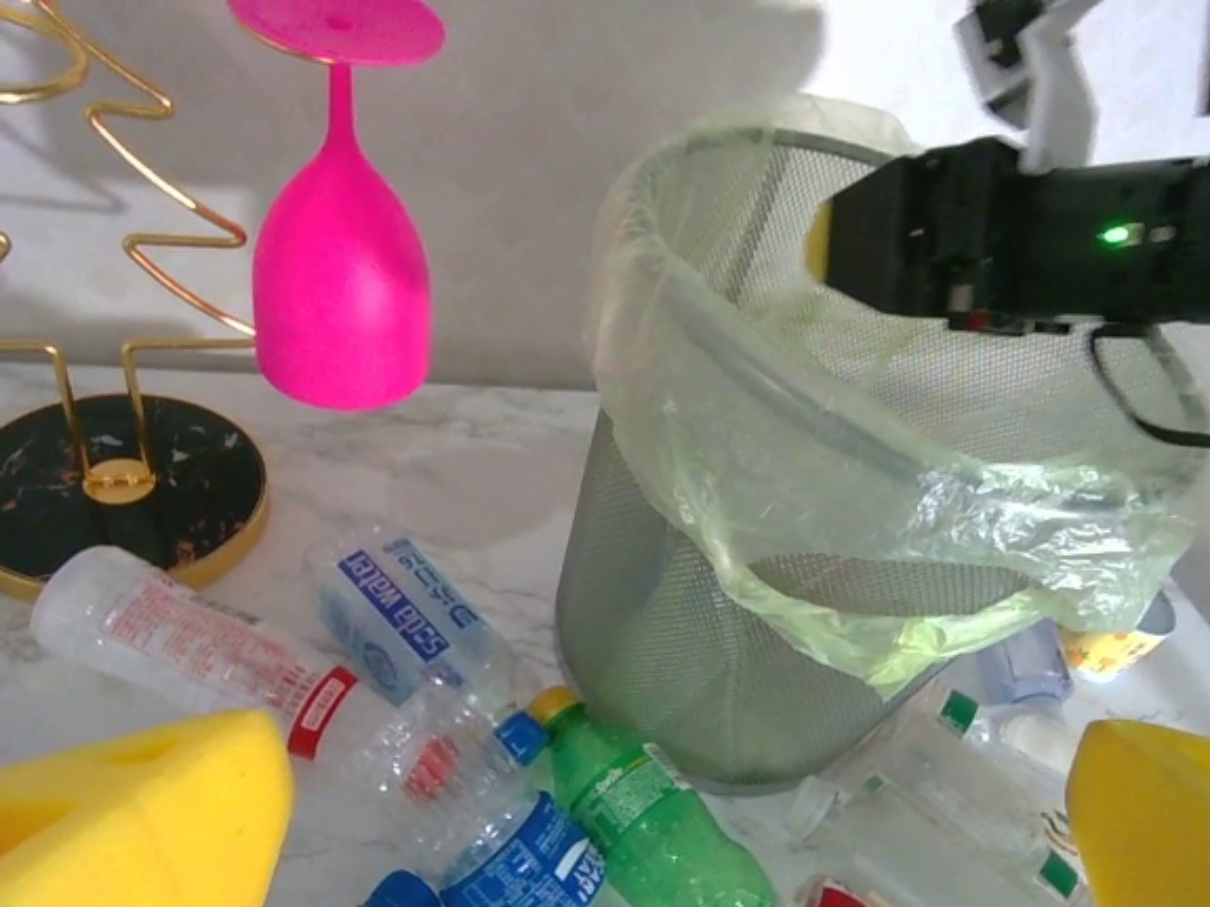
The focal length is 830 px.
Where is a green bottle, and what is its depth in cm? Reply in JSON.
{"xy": [699, 889], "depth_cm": 37.9}
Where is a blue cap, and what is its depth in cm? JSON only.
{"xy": [405, 905], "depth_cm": 34.9}
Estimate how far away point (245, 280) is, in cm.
55.7
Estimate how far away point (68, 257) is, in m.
0.513
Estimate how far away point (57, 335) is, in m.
0.546
